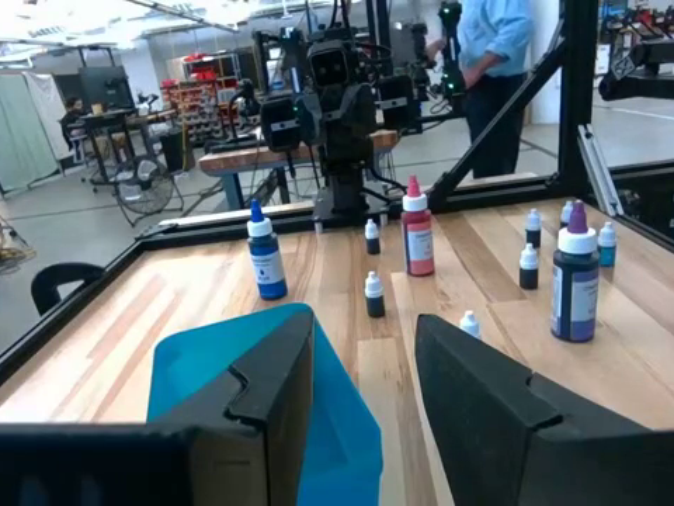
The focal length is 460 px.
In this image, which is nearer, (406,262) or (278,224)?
(406,262)

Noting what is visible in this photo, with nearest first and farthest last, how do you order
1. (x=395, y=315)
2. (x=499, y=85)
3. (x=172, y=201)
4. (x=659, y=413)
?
(x=659, y=413) → (x=395, y=315) → (x=499, y=85) → (x=172, y=201)

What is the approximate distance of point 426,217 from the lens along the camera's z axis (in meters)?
0.553

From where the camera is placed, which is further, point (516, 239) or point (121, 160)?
point (121, 160)

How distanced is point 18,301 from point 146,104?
2.442m

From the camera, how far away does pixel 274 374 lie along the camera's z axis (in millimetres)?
72

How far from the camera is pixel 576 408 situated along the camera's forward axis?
0.065 m

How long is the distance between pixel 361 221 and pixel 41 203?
5.429 m

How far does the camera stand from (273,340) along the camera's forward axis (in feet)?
0.284

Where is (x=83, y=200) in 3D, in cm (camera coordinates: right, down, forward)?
(-278.1, -57.7, 493.2)

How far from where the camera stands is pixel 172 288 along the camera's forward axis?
648mm

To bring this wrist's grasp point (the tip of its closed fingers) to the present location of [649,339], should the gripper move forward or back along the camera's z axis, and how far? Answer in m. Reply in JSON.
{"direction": "forward", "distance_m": 0.279}

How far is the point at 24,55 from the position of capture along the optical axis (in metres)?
4.522

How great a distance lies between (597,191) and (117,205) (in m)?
4.698

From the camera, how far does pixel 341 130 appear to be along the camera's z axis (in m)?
0.582

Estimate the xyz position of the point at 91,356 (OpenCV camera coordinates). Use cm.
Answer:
(-27.2, 11.5, 49.7)

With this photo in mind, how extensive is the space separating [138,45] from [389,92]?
4.845m

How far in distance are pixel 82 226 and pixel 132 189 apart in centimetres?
76.0

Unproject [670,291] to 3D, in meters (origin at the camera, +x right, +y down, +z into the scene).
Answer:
(0.335, 0.039, 0.456)

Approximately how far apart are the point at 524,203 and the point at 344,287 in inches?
15.51

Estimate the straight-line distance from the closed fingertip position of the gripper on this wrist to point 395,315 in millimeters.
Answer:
384

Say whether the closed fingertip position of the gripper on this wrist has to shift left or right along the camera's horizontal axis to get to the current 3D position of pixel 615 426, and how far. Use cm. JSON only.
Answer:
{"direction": "right", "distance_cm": 2.8}

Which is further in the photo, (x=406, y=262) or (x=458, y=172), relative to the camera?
(x=458, y=172)

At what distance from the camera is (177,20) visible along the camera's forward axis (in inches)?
175.28

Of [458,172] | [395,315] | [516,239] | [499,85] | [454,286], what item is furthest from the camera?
[499,85]

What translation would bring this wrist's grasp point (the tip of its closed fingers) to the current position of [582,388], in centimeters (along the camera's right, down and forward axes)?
(17.8, 8.3, 23.7)

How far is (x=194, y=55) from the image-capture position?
4400 millimetres
